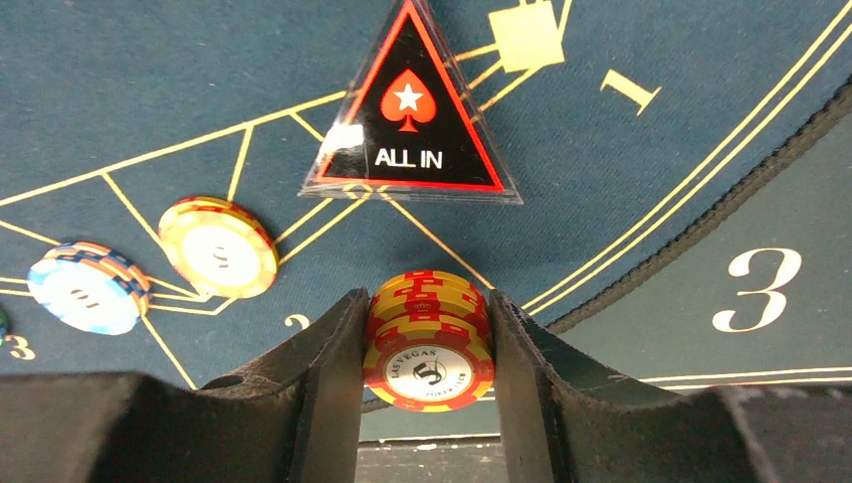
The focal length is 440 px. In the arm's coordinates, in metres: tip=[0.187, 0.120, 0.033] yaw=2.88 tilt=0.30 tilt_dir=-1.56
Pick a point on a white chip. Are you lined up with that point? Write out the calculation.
White chip: pixel (88, 287)
Spot straight below the gripper: (428, 324)
Error right in the picture ≈ -0.131 m
Error up in the picture ≈ 0.002 m
Picture right, in the arm's axes = (cos(yaw), sin(yaw)) = (cos(2.88), sin(2.88)) = (-0.966, 0.259)
Picture up, in the arm's axes = (-sin(yaw), cos(yaw)) = (-0.259, -0.966)
Move = error right × picture right + error up × picture up = -0.131 × (-0.966, 0.259) + 0.002 × (-0.259, -0.966) = (0.126, -0.036) m
Target = tip + move = (0.187, 0.120) + (0.126, -0.036) = (0.313, 0.084) m
Distance to move = √(0.126² + (-0.036)²) = 0.131 m
Lined up (within 0.02 m)? 0.131 ≥ 0.02, so no
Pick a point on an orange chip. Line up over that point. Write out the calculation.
Orange chip: pixel (218, 247)
Spot straight below the gripper: (428, 324)
Error right in the picture ≈ -0.076 m
Error up in the picture ≈ 0.020 m
Picture right, in the arm's axes = (cos(yaw), sin(yaw)) = (cos(2.88), sin(2.88)) = (-0.966, 0.259)
Picture up, in the arm's axes = (-sin(yaw), cos(yaw)) = (-0.259, -0.966)
Move = error right × picture right + error up × picture up = -0.076 × (-0.966, 0.259) + 0.020 × (-0.259, -0.966) = (0.068, -0.039) m
Target = tip + move = (0.187, 0.120) + (0.068, -0.039) = (0.255, 0.081) m
Distance to move = √(0.068² + (-0.039)²) = 0.078 m
Lined up to begin with (within 0.02 m)? 0.078 ≥ 0.02, so no
